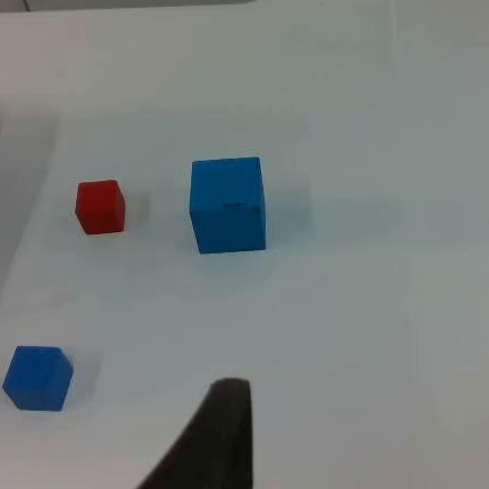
What would you say the width of the red block near (101, 201) is?
A. 6 mm
B. 19 mm
C. 35 mm
D. 11 mm
C
Any idea how wide the small blue block near (228, 190) is?
A. 51 mm
B. 15 mm
C. 27 mm
A
I want to know how far the red block near (101, 201) is from the camera.
A. 1047 mm
B. 243 mm
C. 504 mm
C
